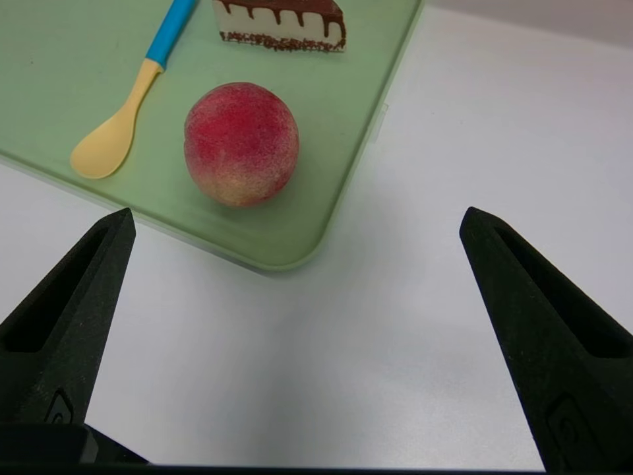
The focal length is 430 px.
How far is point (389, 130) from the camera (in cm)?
29.5
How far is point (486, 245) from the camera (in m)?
0.103
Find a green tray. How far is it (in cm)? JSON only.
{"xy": [31, 68], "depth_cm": 36.1}
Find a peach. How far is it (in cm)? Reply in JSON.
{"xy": [242, 139], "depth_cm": 23.7}
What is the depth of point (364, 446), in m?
0.255
